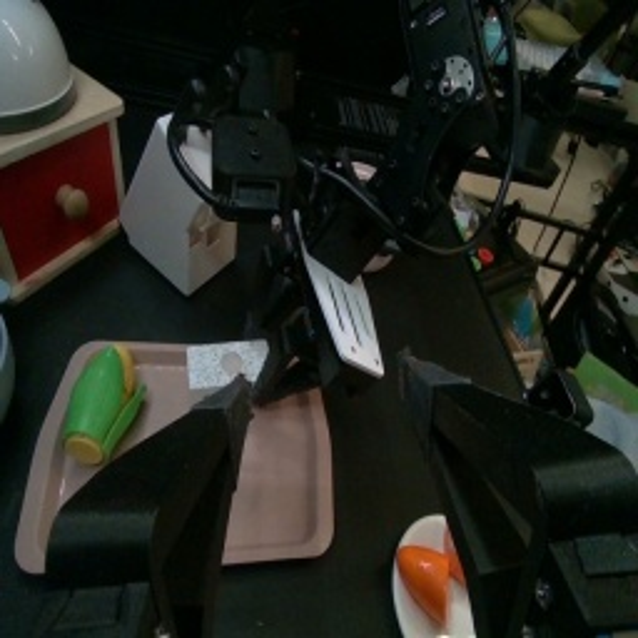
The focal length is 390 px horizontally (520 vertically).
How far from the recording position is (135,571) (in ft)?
0.227

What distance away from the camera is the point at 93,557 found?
6.9 centimetres

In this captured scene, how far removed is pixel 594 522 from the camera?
7.2 cm
